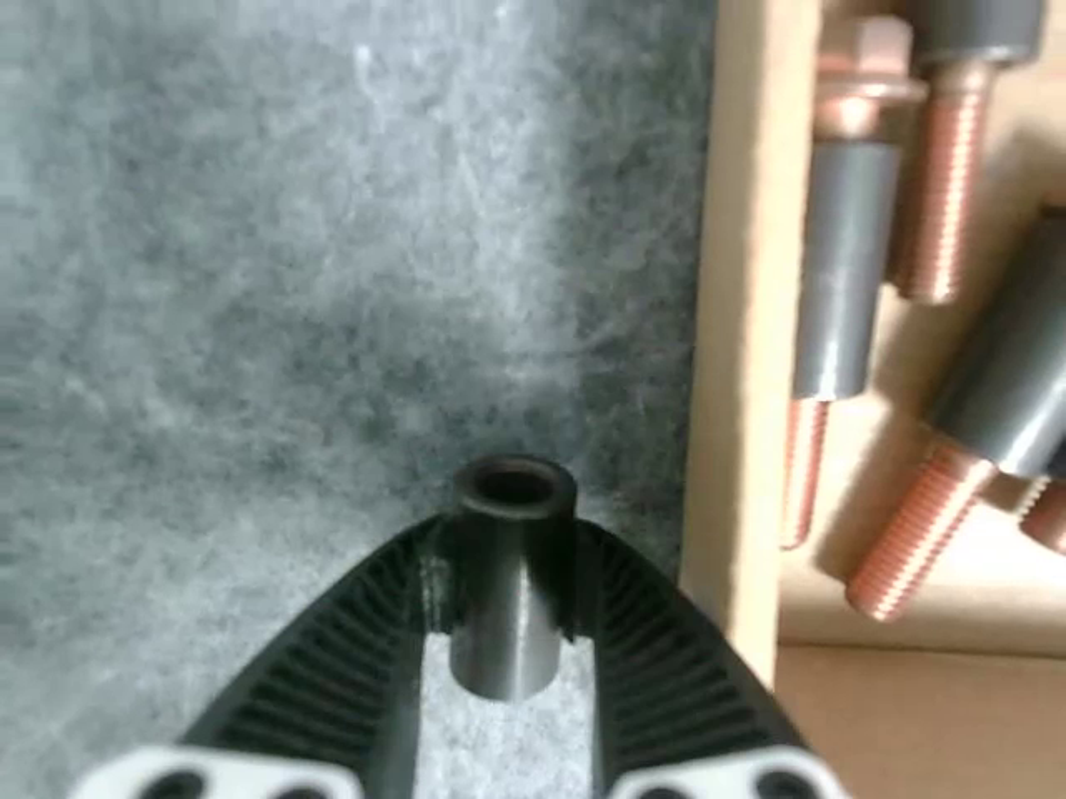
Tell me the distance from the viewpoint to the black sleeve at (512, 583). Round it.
~11 centimetres.

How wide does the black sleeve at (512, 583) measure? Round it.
~2 centimetres.

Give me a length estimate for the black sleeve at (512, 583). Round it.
~4 centimetres.

